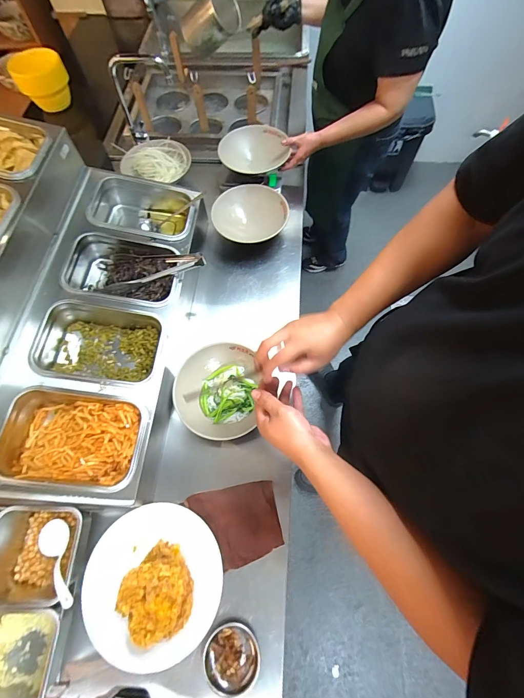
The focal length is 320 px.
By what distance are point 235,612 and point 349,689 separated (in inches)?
39.00

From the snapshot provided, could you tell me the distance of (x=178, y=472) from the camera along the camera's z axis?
2.367 ft

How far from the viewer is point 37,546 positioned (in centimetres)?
59.1

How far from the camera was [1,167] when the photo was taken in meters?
0.654

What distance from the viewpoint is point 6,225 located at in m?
0.612

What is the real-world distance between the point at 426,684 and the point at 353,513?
134.7cm

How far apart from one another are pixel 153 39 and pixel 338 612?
277.0 cm

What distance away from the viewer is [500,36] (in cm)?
146.1

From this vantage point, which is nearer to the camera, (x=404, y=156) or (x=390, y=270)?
(x=390, y=270)

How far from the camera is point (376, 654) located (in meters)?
1.207

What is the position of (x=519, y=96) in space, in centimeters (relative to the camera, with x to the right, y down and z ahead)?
(138.9, -136.4, 174.4)

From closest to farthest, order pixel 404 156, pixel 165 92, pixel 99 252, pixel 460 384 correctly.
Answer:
pixel 460 384, pixel 99 252, pixel 165 92, pixel 404 156

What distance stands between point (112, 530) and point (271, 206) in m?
0.876

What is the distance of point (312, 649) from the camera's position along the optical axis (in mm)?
1196

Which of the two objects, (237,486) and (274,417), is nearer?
(274,417)

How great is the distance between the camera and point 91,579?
0.583 metres

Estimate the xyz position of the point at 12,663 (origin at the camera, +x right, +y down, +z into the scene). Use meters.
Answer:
(-0.408, 0.513, 0.528)

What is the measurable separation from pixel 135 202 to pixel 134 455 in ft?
2.302

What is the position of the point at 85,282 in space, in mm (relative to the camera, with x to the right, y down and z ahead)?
(-431, -163, 790)

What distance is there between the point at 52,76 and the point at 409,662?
7.895 ft

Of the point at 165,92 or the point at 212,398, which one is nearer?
the point at 212,398

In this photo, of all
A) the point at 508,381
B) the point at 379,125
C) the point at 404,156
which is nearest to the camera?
the point at 508,381

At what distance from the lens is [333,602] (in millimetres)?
1272
